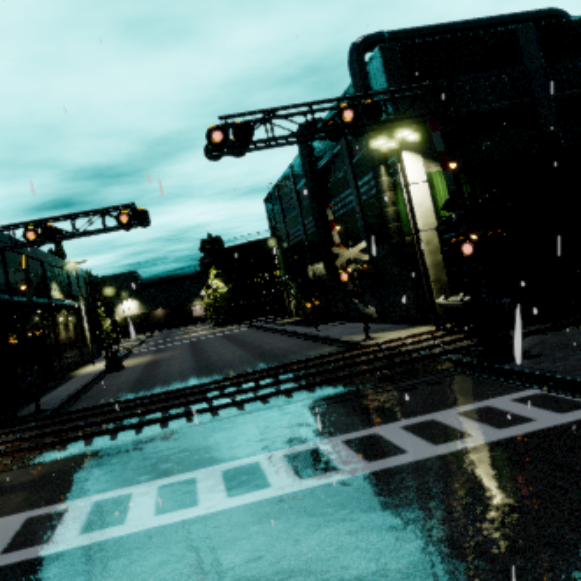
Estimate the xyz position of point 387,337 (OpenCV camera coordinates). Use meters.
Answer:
(4.74, 2.32, 29.05)

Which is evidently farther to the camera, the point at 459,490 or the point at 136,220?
the point at 136,220

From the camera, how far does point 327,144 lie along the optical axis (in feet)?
136

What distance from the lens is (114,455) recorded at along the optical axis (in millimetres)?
15858

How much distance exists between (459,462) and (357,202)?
93.3ft

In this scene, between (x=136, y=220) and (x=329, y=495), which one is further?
(x=136, y=220)

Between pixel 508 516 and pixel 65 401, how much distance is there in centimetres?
2601

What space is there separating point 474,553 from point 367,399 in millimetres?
9729

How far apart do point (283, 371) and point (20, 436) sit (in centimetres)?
1050

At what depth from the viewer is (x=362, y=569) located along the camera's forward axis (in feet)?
24.0

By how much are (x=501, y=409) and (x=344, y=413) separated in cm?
416

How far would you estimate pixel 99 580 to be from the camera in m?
8.25

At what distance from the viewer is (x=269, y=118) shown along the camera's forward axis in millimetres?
17230

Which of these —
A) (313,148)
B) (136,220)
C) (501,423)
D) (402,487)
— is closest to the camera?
(402,487)

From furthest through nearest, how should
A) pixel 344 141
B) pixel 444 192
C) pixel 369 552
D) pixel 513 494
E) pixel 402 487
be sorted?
1. pixel 344 141
2. pixel 444 192
3. pixel 402 487
4. pixel 513 494
5. pixel 369 552

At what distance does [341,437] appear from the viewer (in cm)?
1340

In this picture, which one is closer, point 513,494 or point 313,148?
point 513,494

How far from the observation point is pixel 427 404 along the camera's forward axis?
592 inches

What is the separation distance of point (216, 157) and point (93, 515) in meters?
11.0

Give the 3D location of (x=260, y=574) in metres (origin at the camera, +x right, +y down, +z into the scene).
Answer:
(-0.43, 3.75, 7.60)

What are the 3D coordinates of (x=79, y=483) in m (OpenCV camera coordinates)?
(-5.21, 4.71, 13.61)

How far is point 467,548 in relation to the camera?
291 inches

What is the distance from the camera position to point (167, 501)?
1118 centimetres
